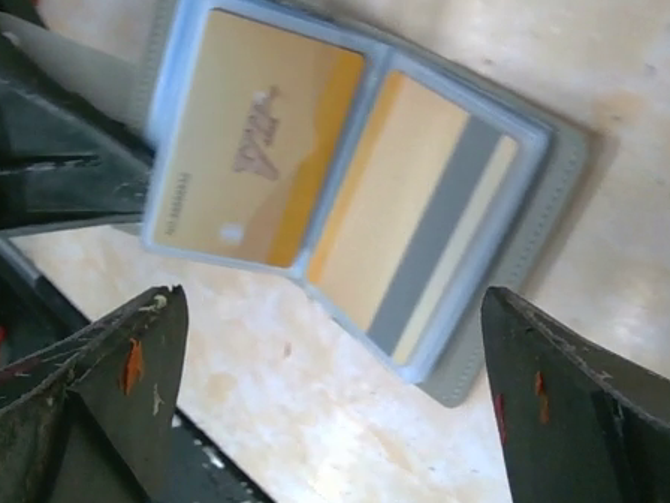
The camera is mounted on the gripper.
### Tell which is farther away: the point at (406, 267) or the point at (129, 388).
The point at (406, 267)

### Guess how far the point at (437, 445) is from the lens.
About 9.3 inches

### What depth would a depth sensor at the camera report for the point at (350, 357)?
About 10.0 inches

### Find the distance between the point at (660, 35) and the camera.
About 6.6 inches

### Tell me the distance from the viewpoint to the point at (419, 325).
About 8.5 inches

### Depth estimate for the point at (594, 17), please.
About 7.0 inches

